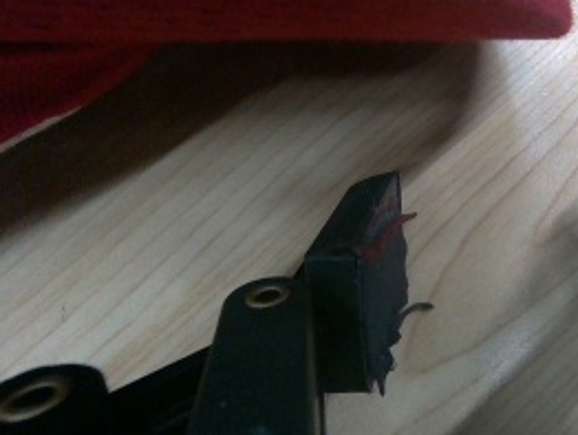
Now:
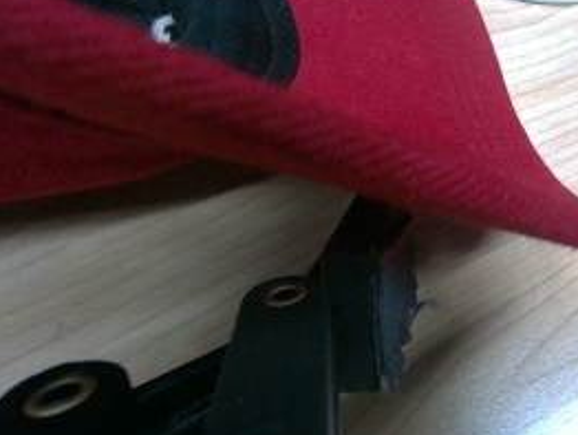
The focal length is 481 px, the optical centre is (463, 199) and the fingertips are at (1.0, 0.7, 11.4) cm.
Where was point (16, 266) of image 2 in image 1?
[9, 265]
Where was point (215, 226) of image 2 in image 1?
[181, 196]
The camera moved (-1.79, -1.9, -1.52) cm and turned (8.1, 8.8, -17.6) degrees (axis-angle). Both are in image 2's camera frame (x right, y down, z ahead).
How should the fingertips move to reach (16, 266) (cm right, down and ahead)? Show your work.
In image 1: (9, 265)
Lens distortion: small
Corrected for the turn = (9, 265) rotated by (-8.1, -8.8, 17.6) degrees = (-171, 171)
Shift in x = -171 − 16 = -187 px
Pixels from centre = -171 − 463 = -634 px
Depth = (focal length × move right − pixels from centre × move ahead) / shift = (481 × (-1.79) − (-634) × (-1.52)) / (-187) = (-860.99 − 963.68) / (-187) = -1824.67 / (-187) = 9.8 cm
Right of the camera = (x − centre x) × depth / focal length = (16 − 463) × 9.8 / 481 = -9.1 cm
Down from the camera = (y − centre y) × depth / focal length = (266 − 199) × 9.8 / 481 = 1.4 cm
Offset = (right, down, depth) − fingertips = (-9.1, 1.4, 9.8) − (1.0, 0.7, 11.4) = (-10.1, 0.7, -1.6) cm
If I closed now, would that point be between the fingertips? no
